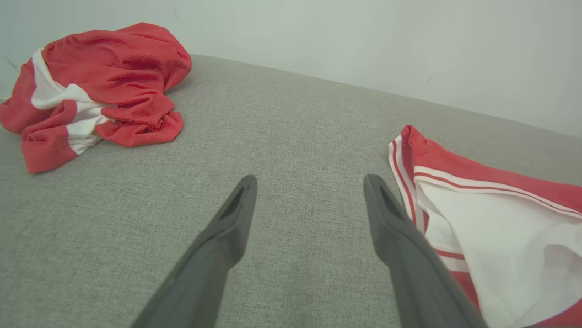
From the lens, the spot at column 109, row 249 is about 7.0 inches away.
From the lens, the spot at column 429, row 229 is about 7.6 inches away.
From the lens, the spot at column 170, row 209 is about 8.0 inches away.
From the lens, the spot at column 357, row 218 is about 8.4 inches away.
From the lens, the spot at column 148, row 150 is about 9.6 inches away.
From the lens, the spot at column 327, row 114 is about 13.2 inches away.
A straight line from the spot at column 429, row 229 to the spot at column 148, row 150 would be 9.6 inches long.
Relative to the camera, the spot at column 532, row 323 sits at a depth of 6.2 inches.
